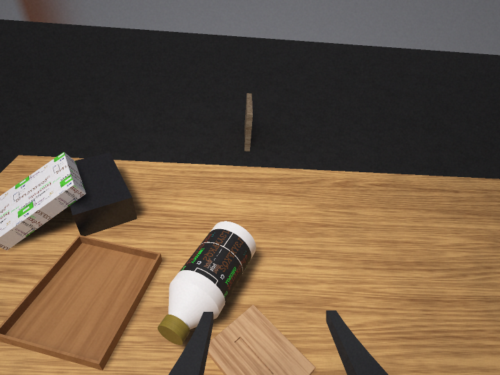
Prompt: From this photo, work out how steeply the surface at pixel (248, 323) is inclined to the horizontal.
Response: 0°

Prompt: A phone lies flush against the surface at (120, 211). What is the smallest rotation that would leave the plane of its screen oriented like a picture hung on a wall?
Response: 0°

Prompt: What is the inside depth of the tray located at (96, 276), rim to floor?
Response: 0.5 in

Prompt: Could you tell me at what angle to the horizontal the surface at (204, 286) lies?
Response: 22°

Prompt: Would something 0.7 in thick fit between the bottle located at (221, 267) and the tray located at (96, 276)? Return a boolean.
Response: True

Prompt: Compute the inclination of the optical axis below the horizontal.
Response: 39°

